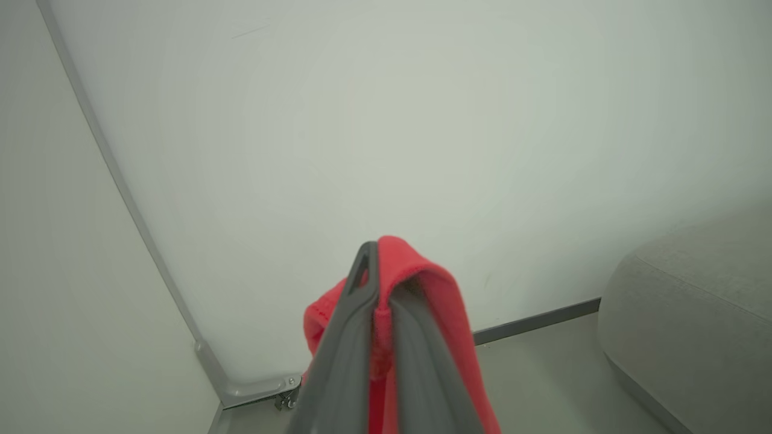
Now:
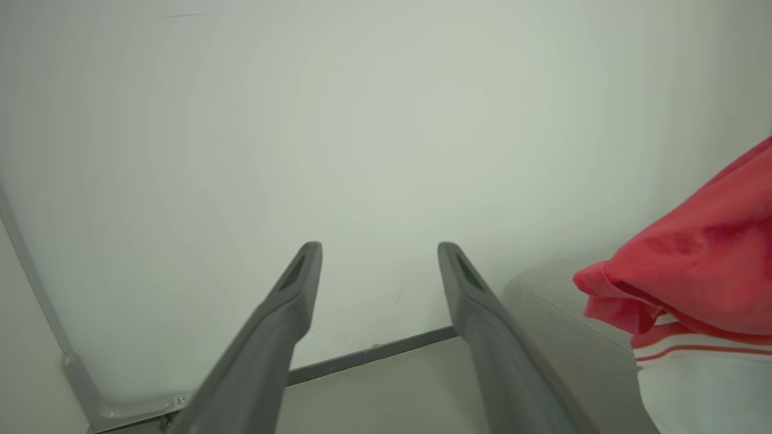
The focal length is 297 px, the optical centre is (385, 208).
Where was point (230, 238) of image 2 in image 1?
[318, 232]
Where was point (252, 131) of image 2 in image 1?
[326, 128]
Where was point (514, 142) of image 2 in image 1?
[612, 94]
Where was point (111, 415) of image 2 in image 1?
[236, 393]
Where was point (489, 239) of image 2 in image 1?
[591, 212]
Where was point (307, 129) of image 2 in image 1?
[377, 117]
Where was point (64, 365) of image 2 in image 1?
[196, 351]
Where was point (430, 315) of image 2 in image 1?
[526, 300]
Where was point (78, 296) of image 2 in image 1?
[201, 292]
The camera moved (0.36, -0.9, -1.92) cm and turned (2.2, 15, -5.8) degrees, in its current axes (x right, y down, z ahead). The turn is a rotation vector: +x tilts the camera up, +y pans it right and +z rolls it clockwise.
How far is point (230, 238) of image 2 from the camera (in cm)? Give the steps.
Match in image 1: (318, 232)
Lens distortion: small
Without the rotation = (318, 232) rotated by (-2.2, -15, 5.8) degrees = (226, 235)
Shift in x = 226 - 230 = -4 px, too small to triangulate
Depth ~ 66.2 cm
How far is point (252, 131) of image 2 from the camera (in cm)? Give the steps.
Match in image 1: (326, 128)
Lens distortion: small
Without the rotation = (326, 128) rotated by (-2.2, -15, 5.8) degrees = (249, 124)
Shift in y = 124 - 131 = -7 px, too small to triangulate
Depth ~ 62.3 cm
